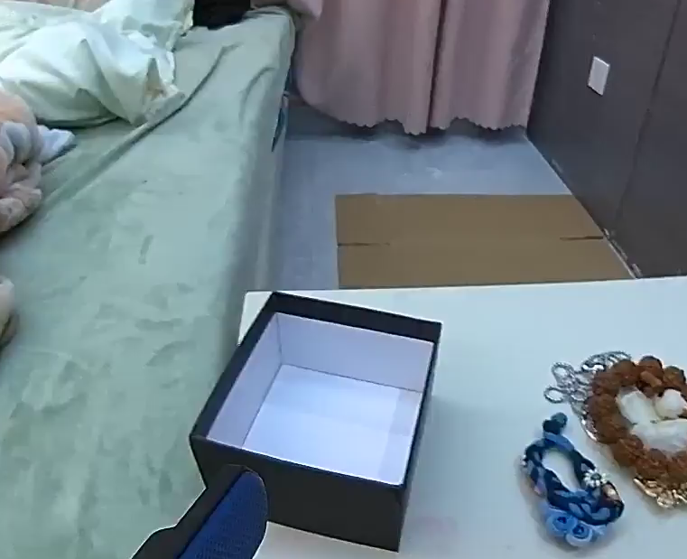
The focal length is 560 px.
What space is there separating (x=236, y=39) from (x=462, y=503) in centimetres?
110.0

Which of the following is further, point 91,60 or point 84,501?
point 91,60

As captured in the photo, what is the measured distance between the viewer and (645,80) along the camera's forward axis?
1067mm

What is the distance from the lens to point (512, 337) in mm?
383

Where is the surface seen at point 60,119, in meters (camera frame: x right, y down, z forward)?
(-0.413, -0.220, 0.694)

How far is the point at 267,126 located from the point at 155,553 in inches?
33.49

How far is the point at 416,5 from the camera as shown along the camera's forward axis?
1458 millimetres

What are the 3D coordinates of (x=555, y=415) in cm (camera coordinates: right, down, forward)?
(12.7, 8.4, 31.3)

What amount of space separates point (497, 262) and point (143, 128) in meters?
0.83

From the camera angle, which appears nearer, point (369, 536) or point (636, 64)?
point (369, 536)

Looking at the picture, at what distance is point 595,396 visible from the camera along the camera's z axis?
0.31 meters

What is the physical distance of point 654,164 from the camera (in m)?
1.06

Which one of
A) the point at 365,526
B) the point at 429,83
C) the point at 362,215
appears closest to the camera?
the point at 365,526

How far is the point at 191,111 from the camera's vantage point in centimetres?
78.1

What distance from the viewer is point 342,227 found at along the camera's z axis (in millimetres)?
1349

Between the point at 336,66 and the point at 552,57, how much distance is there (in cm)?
67.4

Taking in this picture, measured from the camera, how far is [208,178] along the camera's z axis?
603 mm
